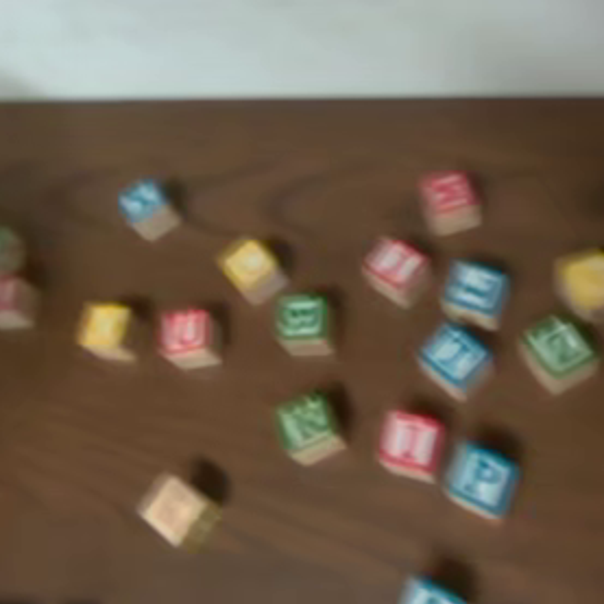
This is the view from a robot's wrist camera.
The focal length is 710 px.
The green-faced cube at column 310, row 435 is at a depth of 16.9 in.
Measured across, the green-faced cube at column 310, row 435 comes to 1.3 in.
